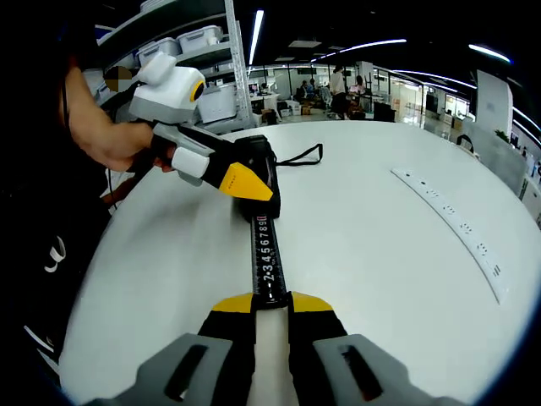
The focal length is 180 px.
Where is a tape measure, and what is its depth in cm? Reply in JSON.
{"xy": [269, 282], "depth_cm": 12.3}
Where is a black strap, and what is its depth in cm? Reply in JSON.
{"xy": [288, 162], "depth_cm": 31.2}
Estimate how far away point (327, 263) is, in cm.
15.0
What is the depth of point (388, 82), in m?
3.708
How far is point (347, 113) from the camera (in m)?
3.664
